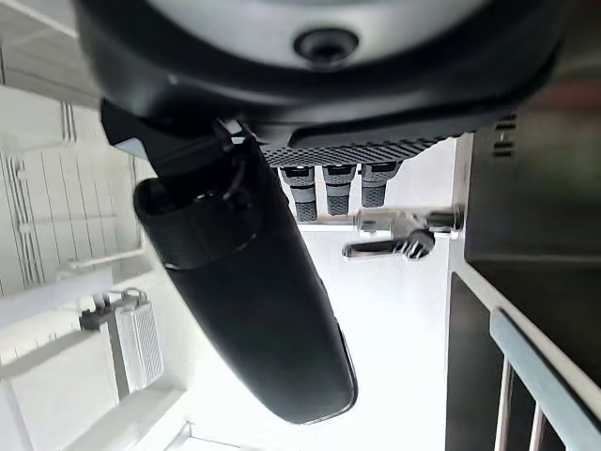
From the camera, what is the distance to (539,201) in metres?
0.31

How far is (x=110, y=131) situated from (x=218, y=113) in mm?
22

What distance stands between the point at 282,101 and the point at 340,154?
0.04 meters

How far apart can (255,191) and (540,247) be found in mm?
373

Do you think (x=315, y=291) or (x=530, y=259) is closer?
(x=315, y=291)

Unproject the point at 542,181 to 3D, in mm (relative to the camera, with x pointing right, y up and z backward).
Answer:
(262, 60, -305)

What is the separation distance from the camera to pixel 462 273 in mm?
358

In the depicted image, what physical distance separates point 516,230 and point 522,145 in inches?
3.69

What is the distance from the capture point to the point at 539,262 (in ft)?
1.03

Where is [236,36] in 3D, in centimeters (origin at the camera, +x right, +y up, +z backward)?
(-1.0, 3.3, -4.6)

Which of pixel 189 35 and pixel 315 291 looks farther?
pixel 315 291

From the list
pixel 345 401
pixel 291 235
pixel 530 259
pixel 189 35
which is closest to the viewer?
pixel 189 35

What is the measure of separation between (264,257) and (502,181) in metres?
0.35

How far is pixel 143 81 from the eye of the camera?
4.8 centimetres

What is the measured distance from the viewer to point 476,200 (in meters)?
0.33

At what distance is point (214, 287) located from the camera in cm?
6.8

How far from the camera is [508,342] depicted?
245mm

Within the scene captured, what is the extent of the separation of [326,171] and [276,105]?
10.4cm

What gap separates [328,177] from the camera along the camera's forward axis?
6.33 inches

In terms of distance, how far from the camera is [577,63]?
0.884 ft

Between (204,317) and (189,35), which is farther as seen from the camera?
(204,317)

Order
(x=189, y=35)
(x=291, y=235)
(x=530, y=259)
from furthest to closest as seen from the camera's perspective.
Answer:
(x=530, y=259), (x=291, y=235), (x=189, y=35)

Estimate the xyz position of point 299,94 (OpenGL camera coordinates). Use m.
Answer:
(0.000, 0.026, -0.052)
